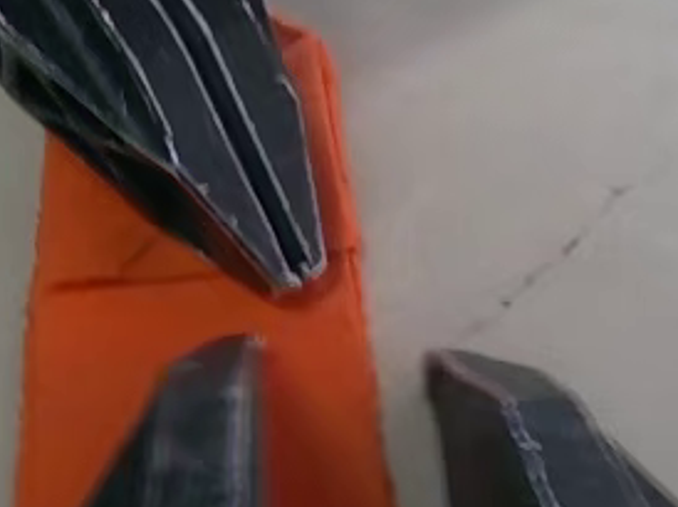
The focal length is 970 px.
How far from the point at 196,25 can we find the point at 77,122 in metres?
0.02

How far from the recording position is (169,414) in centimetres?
7.8

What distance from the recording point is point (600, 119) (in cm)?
13.5

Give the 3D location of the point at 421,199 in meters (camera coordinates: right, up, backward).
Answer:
(0.010, 0.007, -0.124)

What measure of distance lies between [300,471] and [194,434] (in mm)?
25

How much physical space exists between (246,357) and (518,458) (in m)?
0.03

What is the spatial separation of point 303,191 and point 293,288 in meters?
0.01

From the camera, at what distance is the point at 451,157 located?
0.421 ft

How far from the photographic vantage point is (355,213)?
122 millimetres

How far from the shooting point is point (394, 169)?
12.6cm

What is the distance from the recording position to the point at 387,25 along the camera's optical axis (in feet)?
0.47

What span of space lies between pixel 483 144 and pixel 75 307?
0.06 meters

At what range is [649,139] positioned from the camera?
13.4 centimetres

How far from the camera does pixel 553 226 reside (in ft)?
0.40

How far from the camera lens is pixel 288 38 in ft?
0.44

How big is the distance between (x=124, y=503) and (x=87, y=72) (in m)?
0.05

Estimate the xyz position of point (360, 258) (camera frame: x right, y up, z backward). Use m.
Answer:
(0.002, -0.001, -0.117)

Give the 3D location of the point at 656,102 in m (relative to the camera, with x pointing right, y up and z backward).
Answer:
(0.044, 0.021, -0.138)
